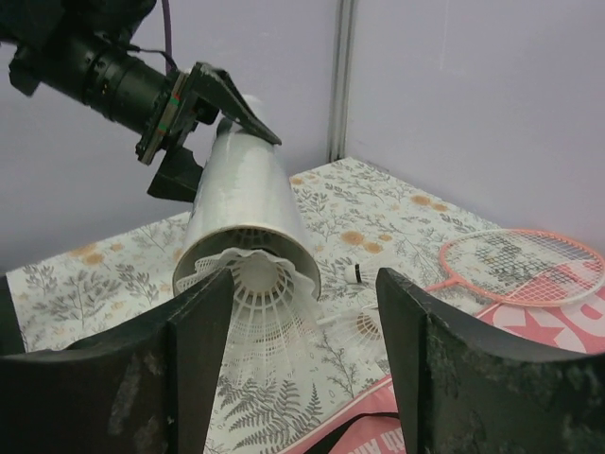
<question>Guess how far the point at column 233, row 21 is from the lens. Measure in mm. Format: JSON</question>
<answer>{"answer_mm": 628}</answer>
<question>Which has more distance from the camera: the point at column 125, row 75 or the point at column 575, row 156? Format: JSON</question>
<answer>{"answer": "point at column 575, row 156"}</answer>
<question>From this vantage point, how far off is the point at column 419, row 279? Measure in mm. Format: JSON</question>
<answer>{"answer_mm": 541}</answer>
